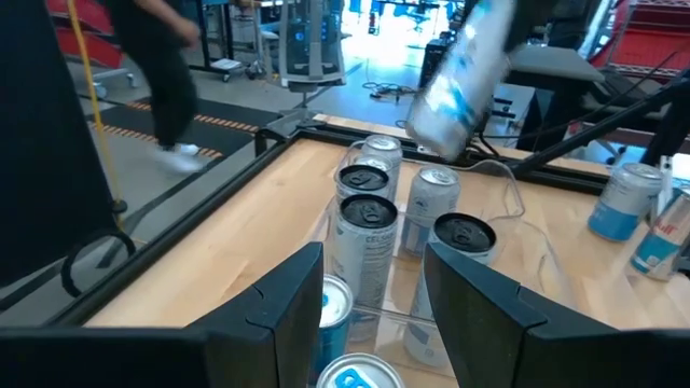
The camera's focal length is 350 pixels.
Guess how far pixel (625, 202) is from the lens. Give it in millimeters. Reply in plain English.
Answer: Somewhere near 544 millimetres.
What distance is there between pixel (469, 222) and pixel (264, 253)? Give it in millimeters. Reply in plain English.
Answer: 297 millimetres
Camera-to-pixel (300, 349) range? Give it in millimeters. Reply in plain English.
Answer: Roughly 78 millimetres from the viewpoint.
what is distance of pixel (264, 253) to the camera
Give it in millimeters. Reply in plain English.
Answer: Roughly 497 millimetres from the viewpoint.
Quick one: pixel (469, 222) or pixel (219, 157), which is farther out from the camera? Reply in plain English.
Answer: pixel (219, 157)
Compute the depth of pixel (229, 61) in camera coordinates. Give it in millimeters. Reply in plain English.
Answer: Looks like 4757 millimetres.
